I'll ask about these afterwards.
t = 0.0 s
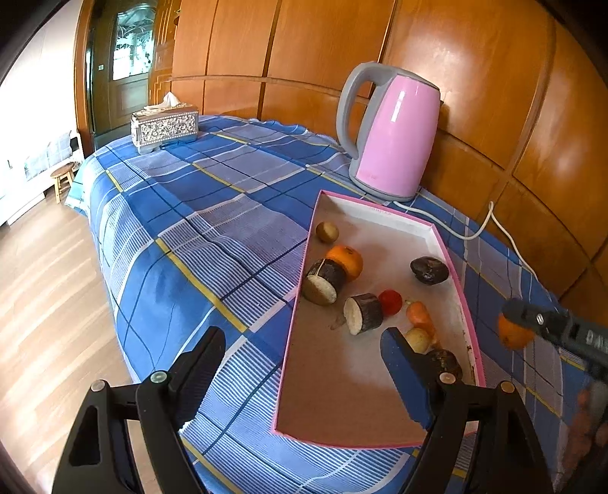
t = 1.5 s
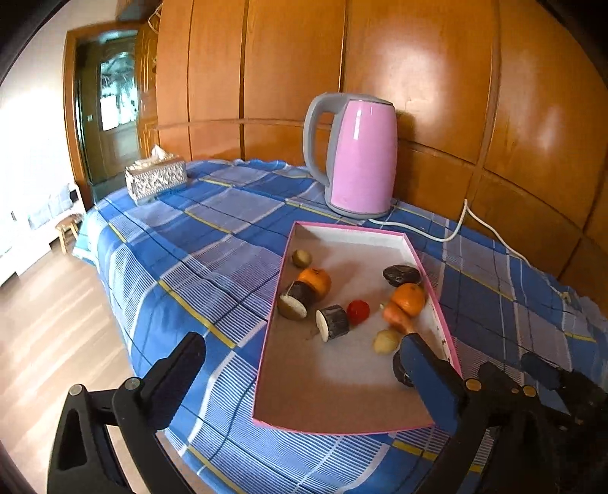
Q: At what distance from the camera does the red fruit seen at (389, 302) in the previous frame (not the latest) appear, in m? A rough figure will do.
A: 0.21 meters
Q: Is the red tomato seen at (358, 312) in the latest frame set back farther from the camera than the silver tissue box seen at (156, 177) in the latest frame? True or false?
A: False
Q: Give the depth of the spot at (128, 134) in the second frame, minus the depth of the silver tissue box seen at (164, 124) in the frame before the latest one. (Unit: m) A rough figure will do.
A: 2.28 meters
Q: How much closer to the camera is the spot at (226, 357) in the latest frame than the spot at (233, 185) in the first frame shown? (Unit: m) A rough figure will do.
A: 0.14 meters
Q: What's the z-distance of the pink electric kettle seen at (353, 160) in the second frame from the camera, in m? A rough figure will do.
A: 0.39 meters
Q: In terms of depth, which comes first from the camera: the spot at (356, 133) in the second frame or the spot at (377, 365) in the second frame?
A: The spot at (377, 365) in the second frame
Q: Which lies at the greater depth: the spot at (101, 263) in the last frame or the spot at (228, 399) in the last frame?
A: The spot at (101, 263) in the last frame
